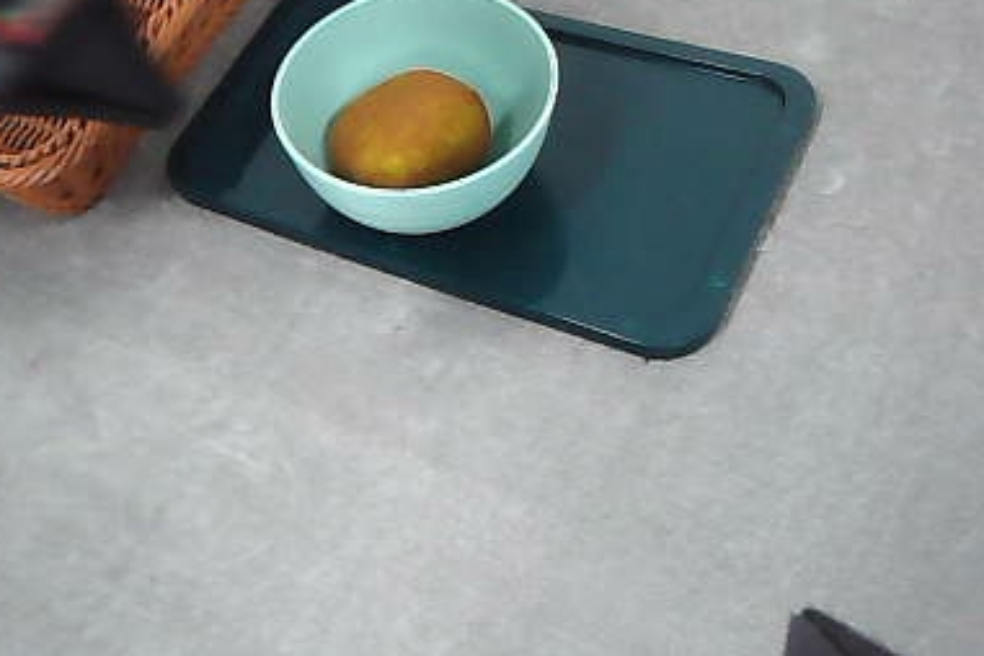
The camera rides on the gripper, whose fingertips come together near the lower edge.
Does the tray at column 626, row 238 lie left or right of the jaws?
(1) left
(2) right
2
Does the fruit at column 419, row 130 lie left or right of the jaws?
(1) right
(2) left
1
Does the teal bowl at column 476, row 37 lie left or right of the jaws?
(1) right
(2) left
1
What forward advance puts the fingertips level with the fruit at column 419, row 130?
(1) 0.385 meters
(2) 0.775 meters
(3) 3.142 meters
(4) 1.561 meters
1
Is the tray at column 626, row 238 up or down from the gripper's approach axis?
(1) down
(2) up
1
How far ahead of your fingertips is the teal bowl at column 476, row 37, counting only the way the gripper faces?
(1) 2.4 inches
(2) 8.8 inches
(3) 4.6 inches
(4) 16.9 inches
4
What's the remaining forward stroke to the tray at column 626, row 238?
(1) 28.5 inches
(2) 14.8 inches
2
